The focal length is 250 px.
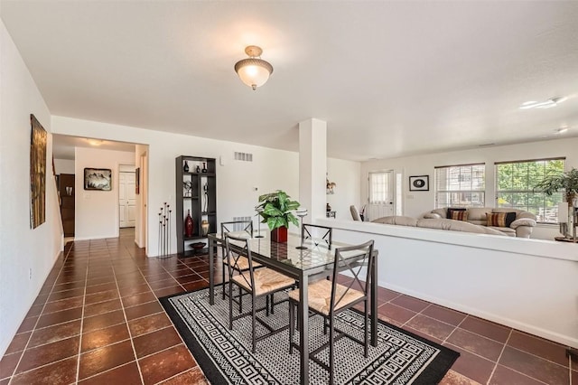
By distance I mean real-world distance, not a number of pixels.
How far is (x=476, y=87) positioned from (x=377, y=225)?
6.35ft

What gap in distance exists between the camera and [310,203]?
392cm

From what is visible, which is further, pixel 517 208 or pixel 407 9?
pixel 517 208

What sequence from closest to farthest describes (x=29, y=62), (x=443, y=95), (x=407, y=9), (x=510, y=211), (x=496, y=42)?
(x=407, y=9) < (x=496, y=42) < (x=29, y=62) < (x=443, y=95) < (x=510, y=211)

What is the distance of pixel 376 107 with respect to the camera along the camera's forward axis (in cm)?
346

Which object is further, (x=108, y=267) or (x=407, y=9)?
(x=108, y=267)

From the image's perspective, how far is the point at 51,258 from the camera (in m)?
3.91

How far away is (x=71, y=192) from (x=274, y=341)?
7777 millimetres

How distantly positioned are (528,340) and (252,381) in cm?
229

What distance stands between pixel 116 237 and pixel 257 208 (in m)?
6.10

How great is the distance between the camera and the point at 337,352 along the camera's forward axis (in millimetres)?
1900

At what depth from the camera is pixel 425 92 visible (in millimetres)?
2943

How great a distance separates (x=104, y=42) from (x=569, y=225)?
23.8 ft

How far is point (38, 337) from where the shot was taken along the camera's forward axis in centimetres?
210

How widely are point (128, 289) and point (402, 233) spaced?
11.4 ft

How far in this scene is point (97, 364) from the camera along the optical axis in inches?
69.9

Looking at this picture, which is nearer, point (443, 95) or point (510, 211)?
point (443, 95)

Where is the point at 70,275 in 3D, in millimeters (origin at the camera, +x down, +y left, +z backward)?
(1214, 3204, -3670)

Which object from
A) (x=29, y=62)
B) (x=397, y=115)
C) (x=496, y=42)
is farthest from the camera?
(x=397, y=115)

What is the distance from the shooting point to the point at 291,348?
1881 millimetres

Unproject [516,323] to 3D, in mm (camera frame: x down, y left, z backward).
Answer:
(1186, -2064, -2270)

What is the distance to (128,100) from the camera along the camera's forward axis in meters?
3.21

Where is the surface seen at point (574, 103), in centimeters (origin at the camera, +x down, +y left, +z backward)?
(-117, -375, -328)
